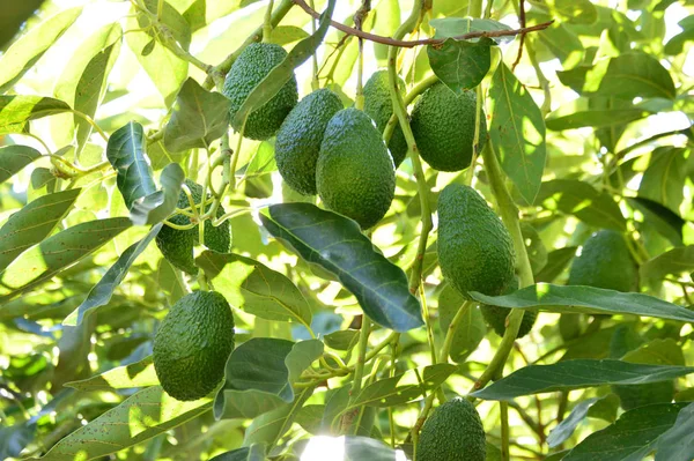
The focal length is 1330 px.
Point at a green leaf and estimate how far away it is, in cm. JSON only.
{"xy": [347, 261], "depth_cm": 102.4}
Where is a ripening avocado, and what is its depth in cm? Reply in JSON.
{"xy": [355, 169], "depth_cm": 108.3}
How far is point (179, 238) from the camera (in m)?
1.185
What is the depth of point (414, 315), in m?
0.971
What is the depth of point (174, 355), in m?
1.096
